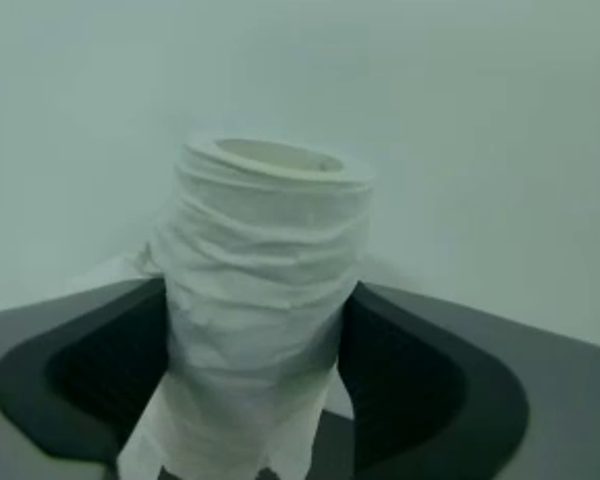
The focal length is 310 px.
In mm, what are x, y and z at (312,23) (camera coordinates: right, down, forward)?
(10, -122, 152)

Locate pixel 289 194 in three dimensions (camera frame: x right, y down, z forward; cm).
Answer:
(-0.2, -1.0, 6.7)

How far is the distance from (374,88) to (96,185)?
0.231 meters

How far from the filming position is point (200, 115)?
187 mm

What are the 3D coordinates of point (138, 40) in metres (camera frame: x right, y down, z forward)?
(-0.128, -0.151, 0.191)

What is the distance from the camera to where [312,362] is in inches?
3.71

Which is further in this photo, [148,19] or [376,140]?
[148,19]

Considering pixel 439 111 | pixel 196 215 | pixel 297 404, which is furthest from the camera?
pixel 439 111

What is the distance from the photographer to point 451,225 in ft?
0.512

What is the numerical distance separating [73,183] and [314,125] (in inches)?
8.97

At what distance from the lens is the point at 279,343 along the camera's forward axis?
0.085 meters

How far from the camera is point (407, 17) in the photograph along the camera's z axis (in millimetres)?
136

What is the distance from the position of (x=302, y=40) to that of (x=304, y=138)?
59 millimetres

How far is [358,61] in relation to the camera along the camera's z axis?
0.493 feet

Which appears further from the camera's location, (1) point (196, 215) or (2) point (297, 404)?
(2) point (297, 404)

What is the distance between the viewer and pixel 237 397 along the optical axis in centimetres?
9.3

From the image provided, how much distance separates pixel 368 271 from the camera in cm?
17.3

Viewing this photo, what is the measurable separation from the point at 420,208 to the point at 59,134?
31.5 cm

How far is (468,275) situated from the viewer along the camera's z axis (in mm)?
158

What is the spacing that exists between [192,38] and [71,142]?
159mm

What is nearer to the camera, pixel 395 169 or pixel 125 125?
pixel 395 169

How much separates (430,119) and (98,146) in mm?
249

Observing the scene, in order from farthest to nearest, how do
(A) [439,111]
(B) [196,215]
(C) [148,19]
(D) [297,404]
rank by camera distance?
(C) [148,19] → (A) [439,111] → (D) [297,404] → (B) [196,215]
